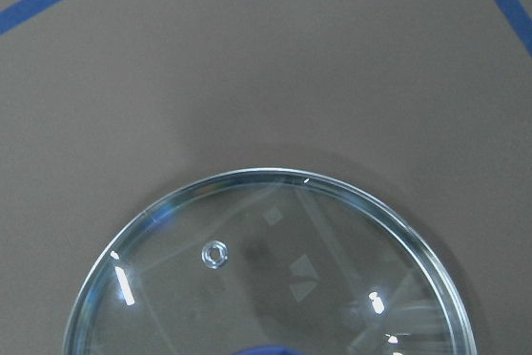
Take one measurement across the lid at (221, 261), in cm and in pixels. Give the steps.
Physical size ≈ 15.9 cm
Opposite edges: (96, 261), (439, 261)
Size in pixels = 439 - 96 = 343 px
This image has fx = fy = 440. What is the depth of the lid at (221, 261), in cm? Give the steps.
Distance from the camera = focal length * physical size / size in pixels = 440 * 15.9 / 343 = 20.4 cm
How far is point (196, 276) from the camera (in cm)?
20.6
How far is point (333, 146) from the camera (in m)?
0.210
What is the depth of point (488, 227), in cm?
20.7
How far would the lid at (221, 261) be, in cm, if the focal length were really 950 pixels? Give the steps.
Distance from the camera = focal length * physical size / size in pixels = 950 * 15.9 / 343 = 44.0 cm
